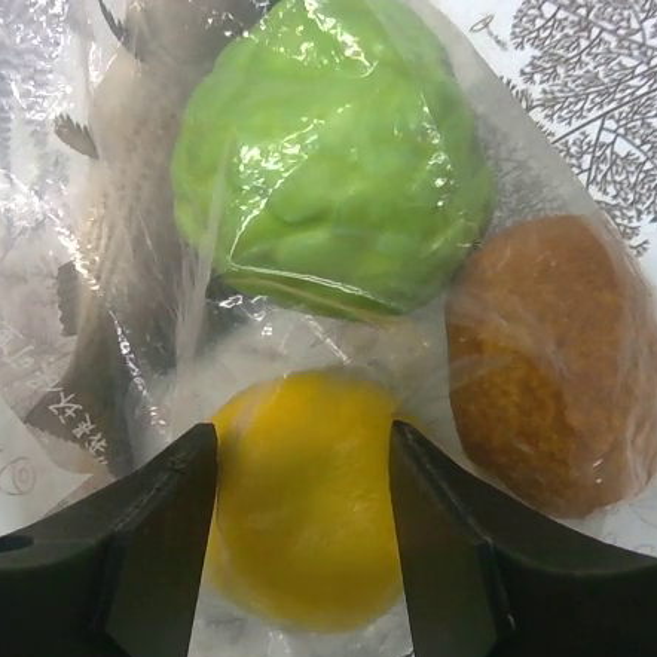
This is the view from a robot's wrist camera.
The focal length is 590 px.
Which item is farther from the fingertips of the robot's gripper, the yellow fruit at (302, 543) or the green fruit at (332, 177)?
The green fruit.
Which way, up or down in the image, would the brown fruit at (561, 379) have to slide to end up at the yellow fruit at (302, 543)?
Down.
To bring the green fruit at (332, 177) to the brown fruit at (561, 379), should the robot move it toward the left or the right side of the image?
Right.
